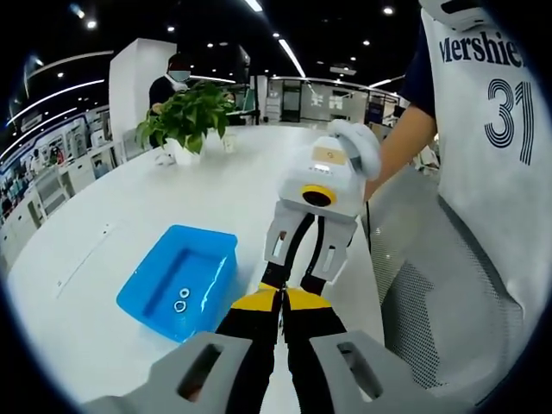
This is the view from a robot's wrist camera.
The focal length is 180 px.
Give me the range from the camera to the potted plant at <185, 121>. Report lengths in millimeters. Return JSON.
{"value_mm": 514}
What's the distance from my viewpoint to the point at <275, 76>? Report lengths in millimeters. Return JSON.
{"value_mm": 5214}
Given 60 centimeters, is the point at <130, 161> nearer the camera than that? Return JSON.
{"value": false}
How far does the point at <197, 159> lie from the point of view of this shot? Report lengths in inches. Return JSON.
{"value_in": 26.6}
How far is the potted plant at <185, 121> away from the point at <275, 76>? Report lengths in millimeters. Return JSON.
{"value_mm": 6411}
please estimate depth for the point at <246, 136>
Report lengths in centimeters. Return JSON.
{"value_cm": 116.3}
